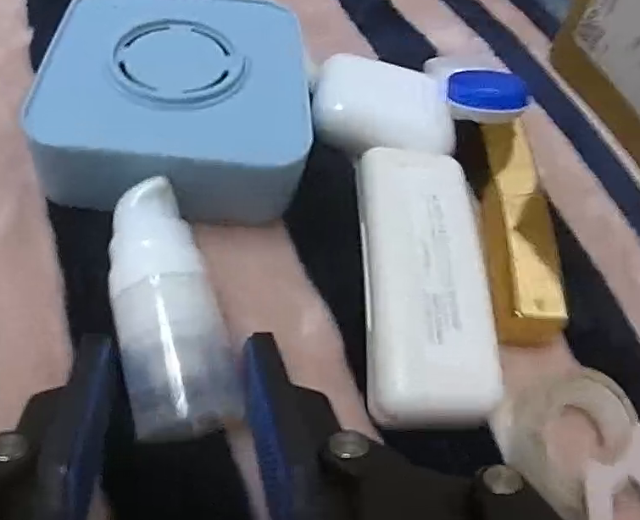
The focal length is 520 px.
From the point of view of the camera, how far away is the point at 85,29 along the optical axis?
137 millimetres

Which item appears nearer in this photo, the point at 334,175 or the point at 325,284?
the point at 325,284

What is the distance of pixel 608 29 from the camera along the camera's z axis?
20.6 cm

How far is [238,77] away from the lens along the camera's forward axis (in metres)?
0.14

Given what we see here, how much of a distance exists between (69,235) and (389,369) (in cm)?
9.1

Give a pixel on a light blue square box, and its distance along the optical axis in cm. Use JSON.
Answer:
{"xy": [172, 97], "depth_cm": 12.8}

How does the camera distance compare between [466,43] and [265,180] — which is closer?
[265,180]

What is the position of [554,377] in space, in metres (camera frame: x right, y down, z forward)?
(0.075, 0.036, 0.148)

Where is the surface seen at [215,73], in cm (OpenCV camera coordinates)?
(-2.8, -5.3, 13.8)

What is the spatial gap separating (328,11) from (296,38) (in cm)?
7.7

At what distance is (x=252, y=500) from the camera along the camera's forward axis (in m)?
0.11

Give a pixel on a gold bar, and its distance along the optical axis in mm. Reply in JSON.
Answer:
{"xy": [524, 241], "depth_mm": 153}

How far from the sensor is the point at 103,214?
136 mm

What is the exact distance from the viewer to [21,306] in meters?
0.12

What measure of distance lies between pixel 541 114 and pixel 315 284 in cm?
14.5

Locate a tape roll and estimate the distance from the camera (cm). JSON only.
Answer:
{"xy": [575, 428], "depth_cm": 14.0}

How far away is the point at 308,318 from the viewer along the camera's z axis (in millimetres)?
138

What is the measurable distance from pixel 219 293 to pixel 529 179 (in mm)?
111

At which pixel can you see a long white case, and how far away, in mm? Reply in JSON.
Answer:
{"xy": [426, 292], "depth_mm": 134}

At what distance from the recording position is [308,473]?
7.8 cm

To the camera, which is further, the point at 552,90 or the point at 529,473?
the point at 552,90

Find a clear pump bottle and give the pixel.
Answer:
[168,309]
